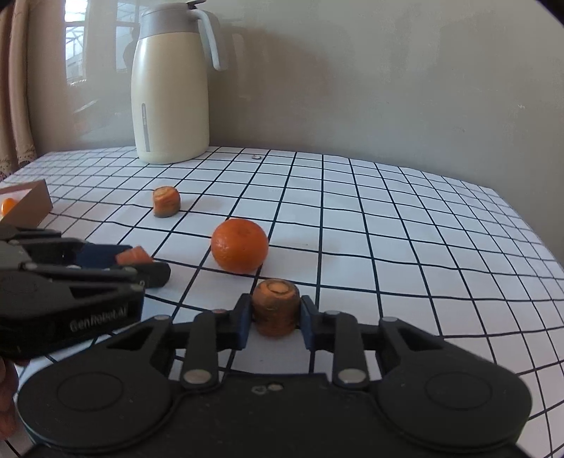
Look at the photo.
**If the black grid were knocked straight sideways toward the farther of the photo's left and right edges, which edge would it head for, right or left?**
left

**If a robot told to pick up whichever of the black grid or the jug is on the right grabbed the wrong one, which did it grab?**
the jug

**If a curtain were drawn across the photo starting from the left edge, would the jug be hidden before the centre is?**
yes

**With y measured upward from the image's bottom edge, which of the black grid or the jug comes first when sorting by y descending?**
the jug

